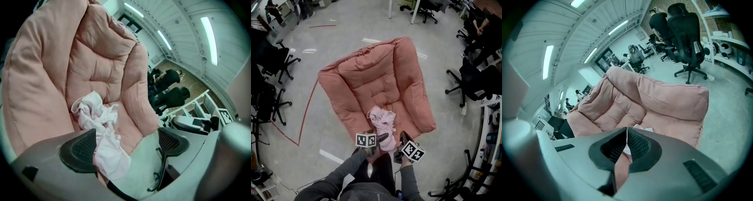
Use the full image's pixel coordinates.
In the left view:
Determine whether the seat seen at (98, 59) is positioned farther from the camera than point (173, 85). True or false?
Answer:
False
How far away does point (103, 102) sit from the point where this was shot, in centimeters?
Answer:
~38.1 centimeters
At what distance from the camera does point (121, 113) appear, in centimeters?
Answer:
~42.4 centimeters
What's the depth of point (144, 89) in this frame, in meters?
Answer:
~0.443 meters
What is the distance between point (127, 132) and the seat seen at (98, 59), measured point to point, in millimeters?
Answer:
~470 millimeters
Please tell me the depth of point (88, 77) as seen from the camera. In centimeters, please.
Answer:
~23.9 centimeters
